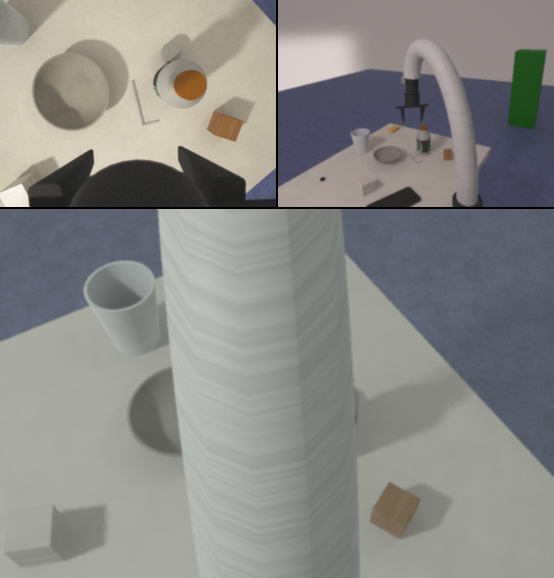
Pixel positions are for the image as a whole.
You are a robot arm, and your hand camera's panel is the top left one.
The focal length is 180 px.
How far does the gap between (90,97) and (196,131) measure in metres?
0.188

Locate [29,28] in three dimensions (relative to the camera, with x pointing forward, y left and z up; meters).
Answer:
(0.294, 0.177, 0.121)

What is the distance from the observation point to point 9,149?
1.056 ft

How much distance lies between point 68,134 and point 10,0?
0.236 metres

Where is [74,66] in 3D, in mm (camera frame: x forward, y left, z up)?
(292, 102, 59)

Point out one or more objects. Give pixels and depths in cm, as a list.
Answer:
- bowl (70,92): 30.4 cm
- hex key (138,108): 30.7 cm
- bottle (182,84): 18.2 cm
- cylinder (170,52): 27.8 cm
- block (224,126): 27.9 cm

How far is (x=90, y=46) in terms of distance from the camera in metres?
0.298

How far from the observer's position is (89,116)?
0.298 metres

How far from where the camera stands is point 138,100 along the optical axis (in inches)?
12.17

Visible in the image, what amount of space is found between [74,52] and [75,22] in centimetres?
4.7

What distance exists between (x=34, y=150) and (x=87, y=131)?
10.0 centimetres

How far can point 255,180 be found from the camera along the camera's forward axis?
325mm

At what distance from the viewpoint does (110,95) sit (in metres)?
0.308

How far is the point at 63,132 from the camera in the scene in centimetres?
31.7

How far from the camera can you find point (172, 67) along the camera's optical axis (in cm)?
20.9
